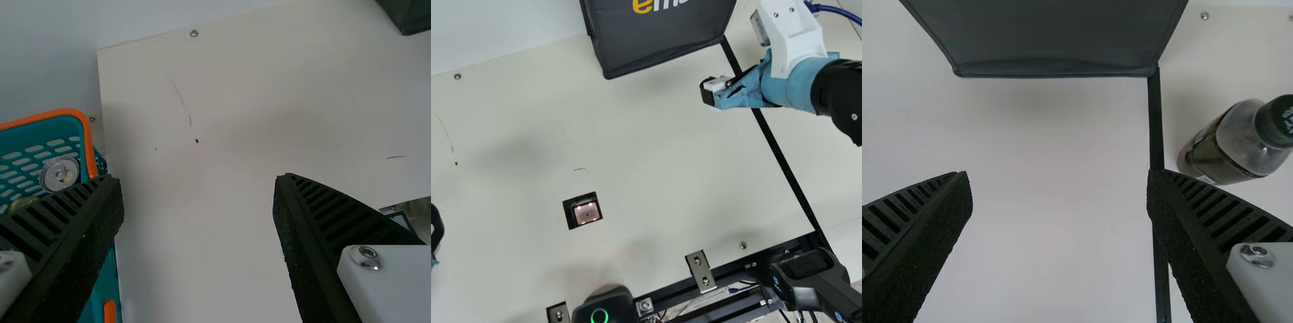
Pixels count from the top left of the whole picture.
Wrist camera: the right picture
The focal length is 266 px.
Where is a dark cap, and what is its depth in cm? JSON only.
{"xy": [1276, 121], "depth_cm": 19.8}
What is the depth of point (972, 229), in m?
0.339
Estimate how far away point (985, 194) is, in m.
0.350
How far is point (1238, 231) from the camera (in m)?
0.074
